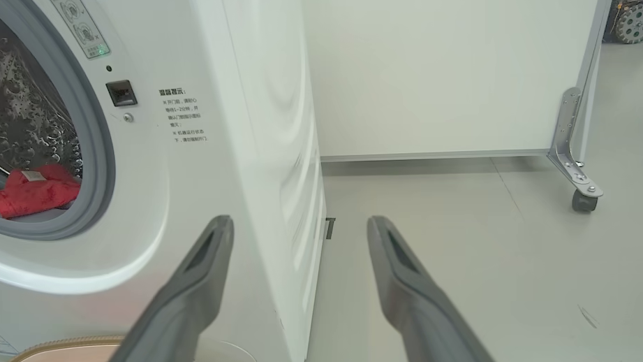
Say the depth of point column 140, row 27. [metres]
Estimated at 0.220 metres.

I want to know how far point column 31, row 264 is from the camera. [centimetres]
Around 36.4 centimetres.

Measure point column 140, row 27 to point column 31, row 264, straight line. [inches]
Looks like 13.4 inches.

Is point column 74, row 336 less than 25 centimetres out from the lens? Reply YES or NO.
NO.

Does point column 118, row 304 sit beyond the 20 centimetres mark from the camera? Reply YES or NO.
YES.

